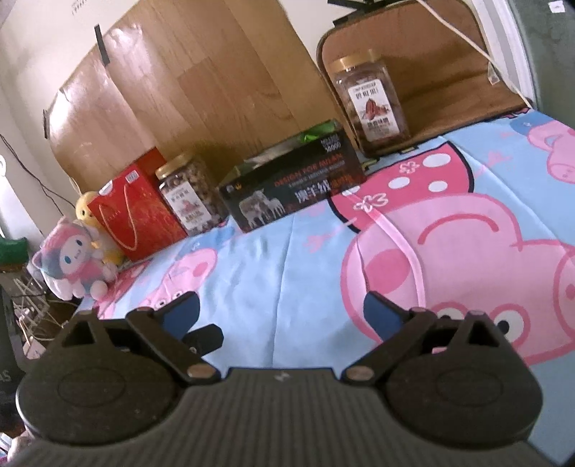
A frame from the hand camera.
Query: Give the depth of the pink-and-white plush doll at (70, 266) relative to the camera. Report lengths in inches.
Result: 17.1 inches
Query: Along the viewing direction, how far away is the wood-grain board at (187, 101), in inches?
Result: 19.1 inches
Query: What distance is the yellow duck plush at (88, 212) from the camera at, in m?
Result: 0.516 metres
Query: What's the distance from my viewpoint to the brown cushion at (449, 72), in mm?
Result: 372 millimetres
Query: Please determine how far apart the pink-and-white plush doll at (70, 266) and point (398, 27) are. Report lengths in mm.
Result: 799 millimetres
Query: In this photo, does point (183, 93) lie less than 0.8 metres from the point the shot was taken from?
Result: yes
